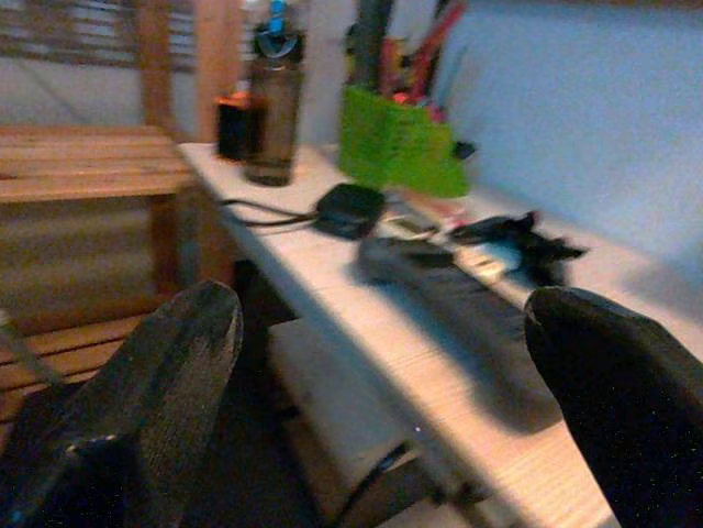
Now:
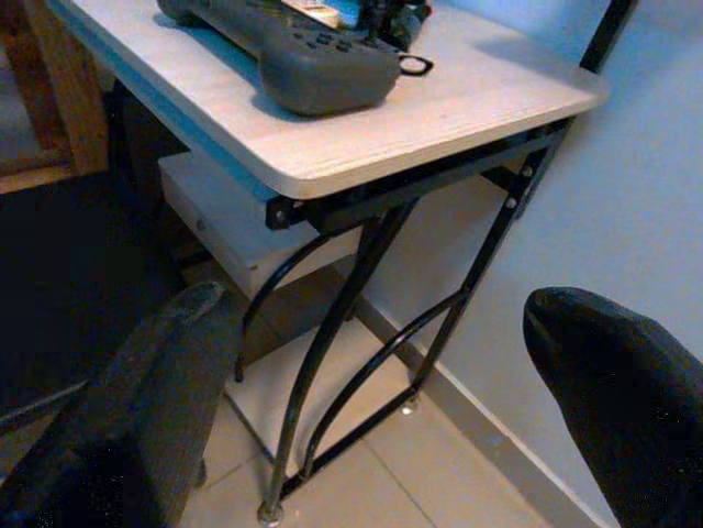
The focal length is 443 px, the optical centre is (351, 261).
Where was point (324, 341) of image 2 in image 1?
out of view
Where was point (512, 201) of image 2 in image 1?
hidden
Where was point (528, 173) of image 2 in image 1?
hidden
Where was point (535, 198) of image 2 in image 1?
hidden
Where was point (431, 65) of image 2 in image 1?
hidden
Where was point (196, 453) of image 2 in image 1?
on the gripper
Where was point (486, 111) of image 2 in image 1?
hidden
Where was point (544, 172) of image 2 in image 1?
hidden
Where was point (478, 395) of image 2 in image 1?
out of view
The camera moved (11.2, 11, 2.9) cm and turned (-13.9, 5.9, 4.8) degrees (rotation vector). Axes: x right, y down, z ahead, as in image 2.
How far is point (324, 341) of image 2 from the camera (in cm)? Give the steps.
Match in image 1: out of view, so can't triangulate
Depth by eye ~ 48.4 cm
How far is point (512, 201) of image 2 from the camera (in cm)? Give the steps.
Match in image 1: hidden, so can't triangulate
Depth by eye ~ 56.6 cm
